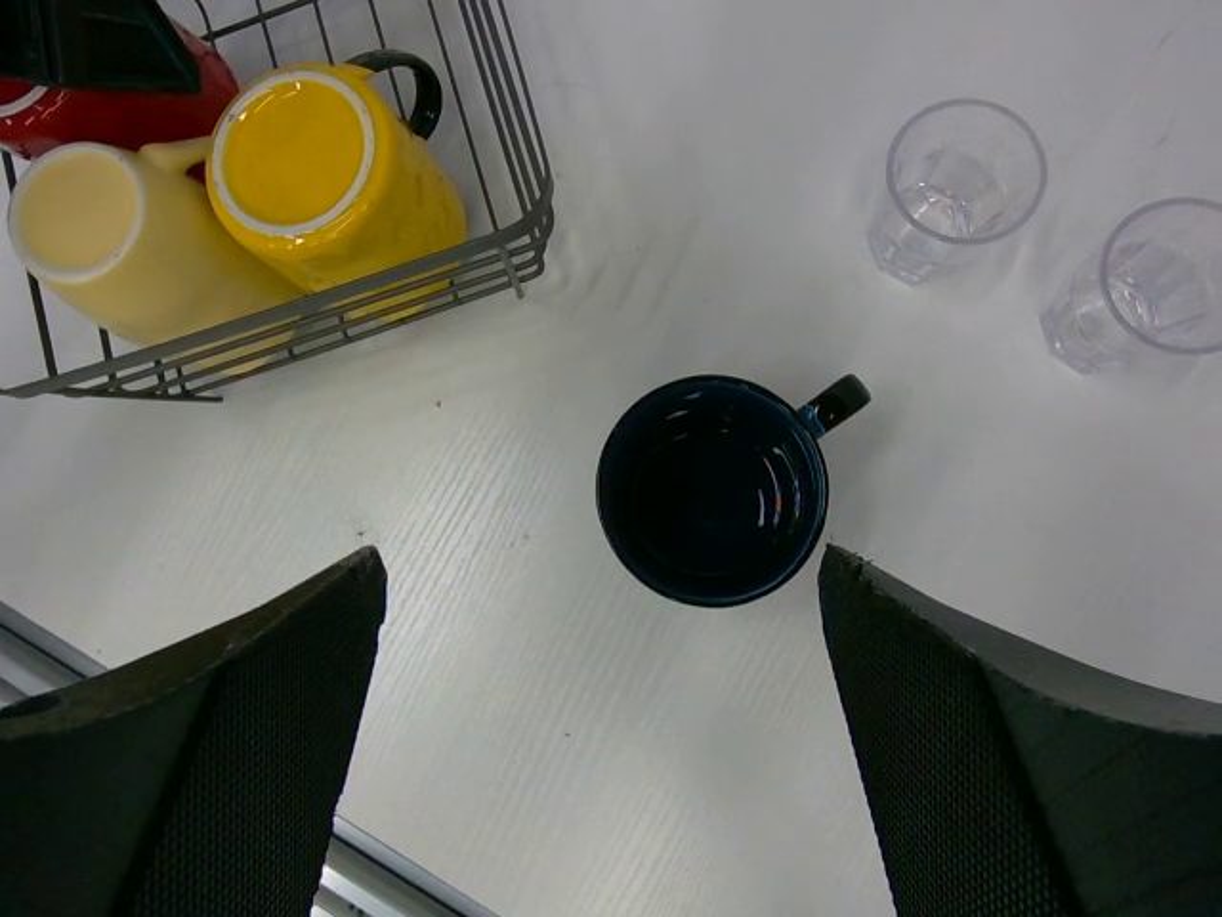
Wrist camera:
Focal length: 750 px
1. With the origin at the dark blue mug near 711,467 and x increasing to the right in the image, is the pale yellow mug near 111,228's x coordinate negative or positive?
negative
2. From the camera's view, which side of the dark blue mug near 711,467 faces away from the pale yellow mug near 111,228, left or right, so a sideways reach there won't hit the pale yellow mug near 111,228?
right
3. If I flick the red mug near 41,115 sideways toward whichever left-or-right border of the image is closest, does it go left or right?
left
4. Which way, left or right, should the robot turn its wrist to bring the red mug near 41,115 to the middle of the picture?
left
